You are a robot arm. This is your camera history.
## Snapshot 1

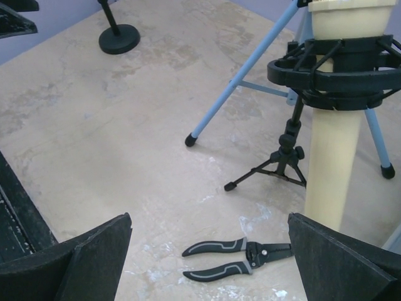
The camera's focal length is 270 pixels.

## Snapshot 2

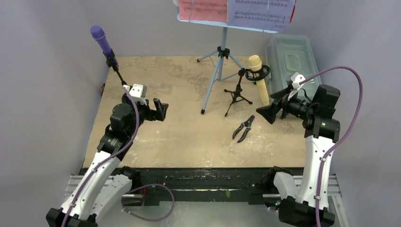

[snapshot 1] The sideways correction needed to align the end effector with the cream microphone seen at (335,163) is 93 millimetres right.
